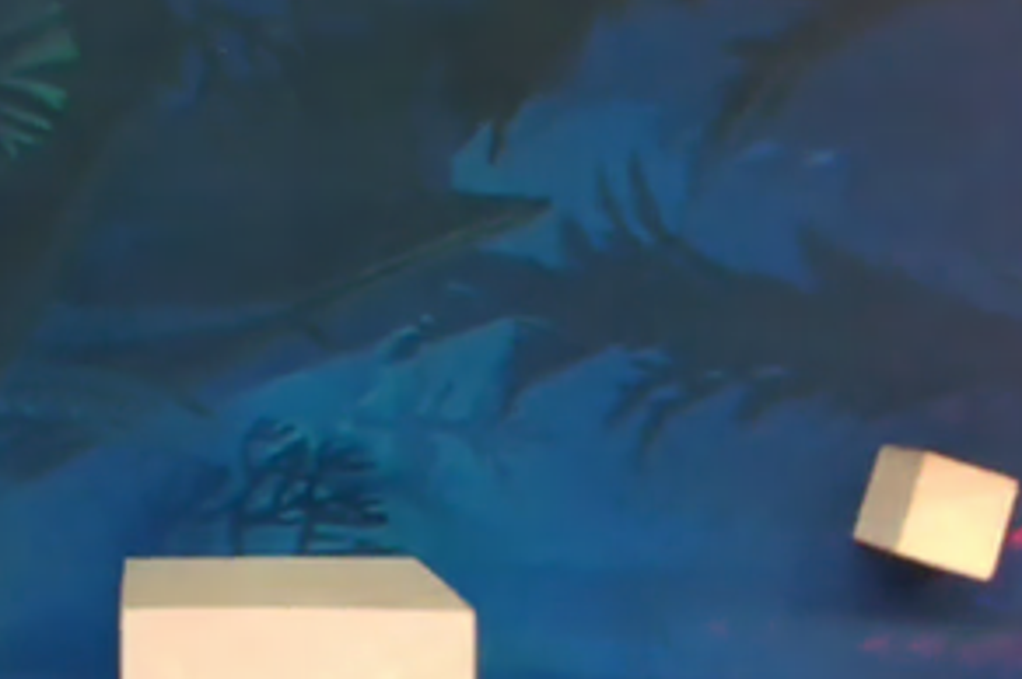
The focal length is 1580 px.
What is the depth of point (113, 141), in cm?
32.0
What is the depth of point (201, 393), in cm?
32.0
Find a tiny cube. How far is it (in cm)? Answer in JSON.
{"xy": [936, 505], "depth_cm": 30.9}
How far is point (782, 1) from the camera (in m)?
0.33
